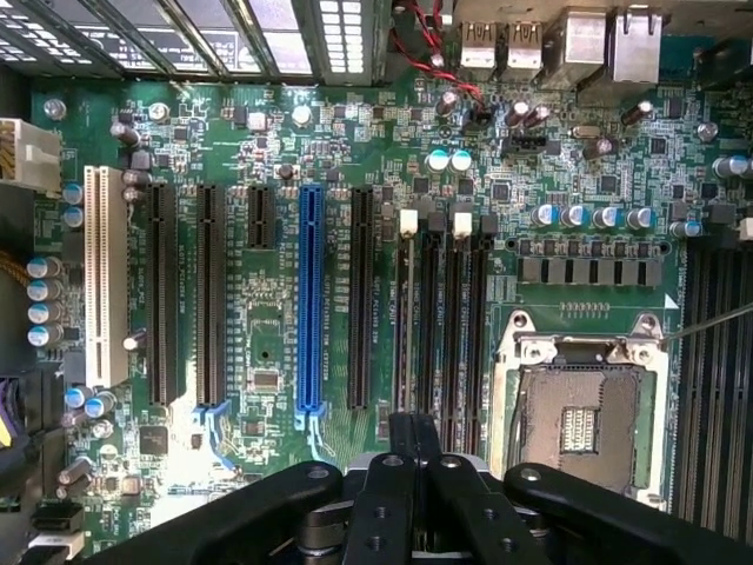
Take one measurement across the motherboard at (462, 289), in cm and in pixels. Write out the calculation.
Real size ~ 26.5 cm
Edges: (60, 316), (684, 275)
Size in pixels = sqrt((684 - 60)**2 + (316 - 275)**2) = 625 px
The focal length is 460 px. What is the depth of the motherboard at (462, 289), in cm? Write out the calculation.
Depth = focal length * real size / size in pixels = 460 * 26.5 / 625 = 19.5 cm
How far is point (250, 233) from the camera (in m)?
0.18
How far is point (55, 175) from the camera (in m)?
0.18
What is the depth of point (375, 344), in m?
0.20
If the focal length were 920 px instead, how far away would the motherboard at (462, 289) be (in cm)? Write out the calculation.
Depth = focal length * real size / size in pixels = 920 * 26.5 / 625 = 39.0 cm
